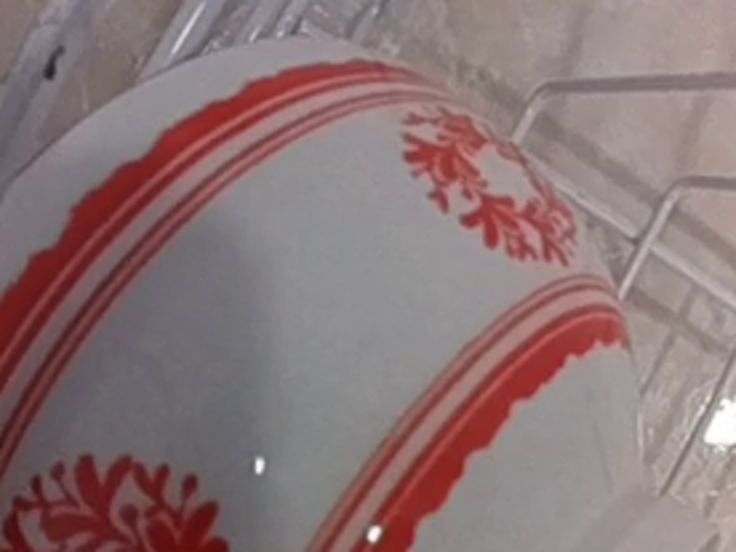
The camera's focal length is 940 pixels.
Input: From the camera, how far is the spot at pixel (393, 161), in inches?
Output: About 3.3 in
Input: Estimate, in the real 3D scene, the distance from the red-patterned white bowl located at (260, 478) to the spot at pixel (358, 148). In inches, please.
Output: About 1.2 in
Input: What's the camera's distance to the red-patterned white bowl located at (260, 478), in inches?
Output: About 2.8 in
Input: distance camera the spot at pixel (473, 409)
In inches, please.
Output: About 3.0 in
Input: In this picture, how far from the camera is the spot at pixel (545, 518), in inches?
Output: About 3.1 in
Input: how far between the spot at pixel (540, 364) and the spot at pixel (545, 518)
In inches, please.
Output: About 0.5 in
